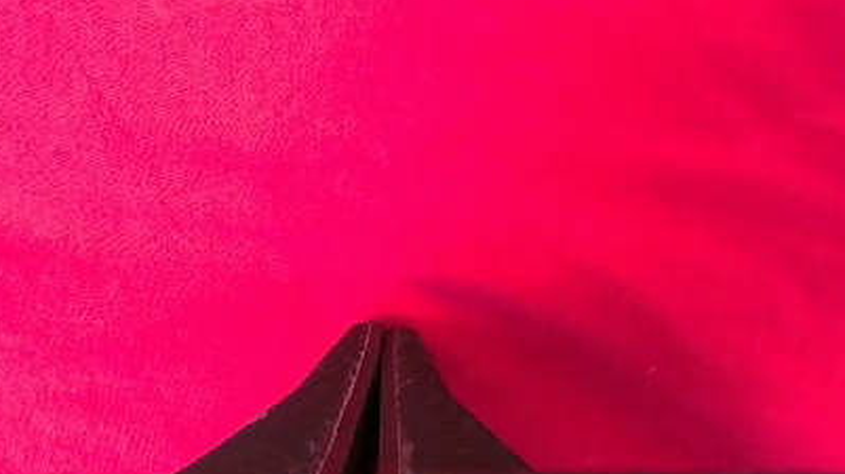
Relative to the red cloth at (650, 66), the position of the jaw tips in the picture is lower.
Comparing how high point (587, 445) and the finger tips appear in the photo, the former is lower.
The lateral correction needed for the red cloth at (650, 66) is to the right.
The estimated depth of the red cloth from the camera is 12.9 cm.
